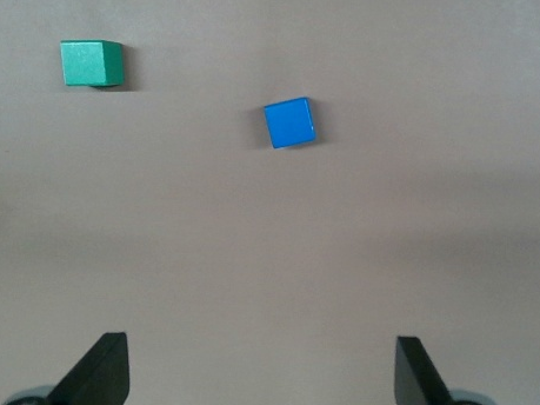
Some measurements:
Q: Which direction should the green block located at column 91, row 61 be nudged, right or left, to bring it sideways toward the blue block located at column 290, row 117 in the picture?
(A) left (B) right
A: B
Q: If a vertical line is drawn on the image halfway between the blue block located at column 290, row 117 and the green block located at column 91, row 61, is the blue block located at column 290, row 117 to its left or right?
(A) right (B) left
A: A
